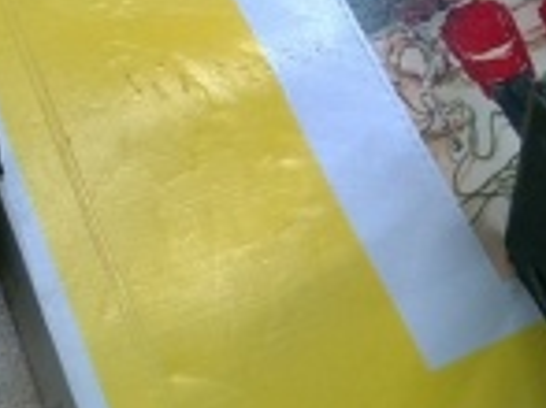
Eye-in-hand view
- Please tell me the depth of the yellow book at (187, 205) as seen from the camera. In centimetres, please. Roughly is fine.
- 9 cm.
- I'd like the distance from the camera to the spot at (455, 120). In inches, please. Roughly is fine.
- I'd estimate 4 in.
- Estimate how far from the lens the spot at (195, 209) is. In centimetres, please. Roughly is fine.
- Somewhere near 9 cm.
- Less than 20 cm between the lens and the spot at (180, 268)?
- yep
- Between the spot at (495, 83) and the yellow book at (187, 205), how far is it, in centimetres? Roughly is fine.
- Roughly 5 cm in a straight line.
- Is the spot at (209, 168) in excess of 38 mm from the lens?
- yep
